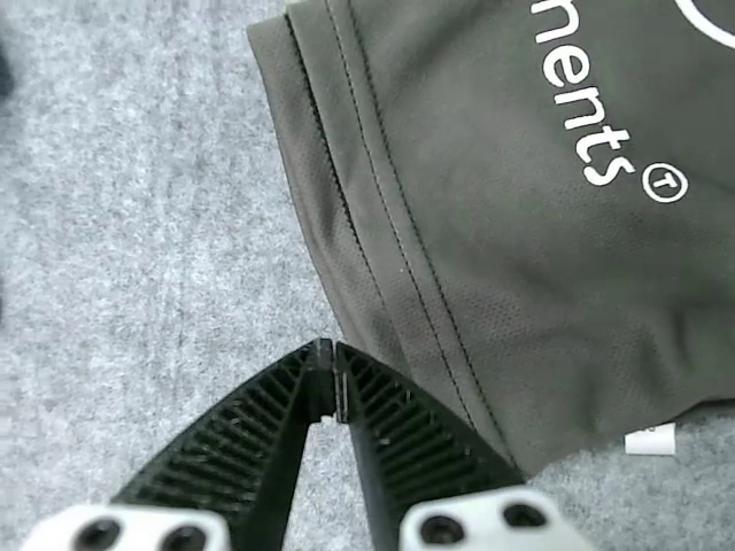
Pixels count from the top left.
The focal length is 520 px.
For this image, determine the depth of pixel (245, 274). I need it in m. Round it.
The camera is separated from pixel (245, 274) by 0.16 m.
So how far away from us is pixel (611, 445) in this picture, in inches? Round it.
In this image, the depth of pixel (611, 445) is roughly 6 in.
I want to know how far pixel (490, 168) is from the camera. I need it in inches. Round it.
The z-distance from the camera to pixel (490, 168) is 6 in.
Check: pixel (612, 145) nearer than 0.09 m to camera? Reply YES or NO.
NO
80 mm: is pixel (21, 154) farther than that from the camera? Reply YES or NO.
YES
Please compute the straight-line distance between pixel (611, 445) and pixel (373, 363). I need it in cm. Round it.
The actual distance between pixel (611, 445) and pixel (373, 363) is close to 9 cm.
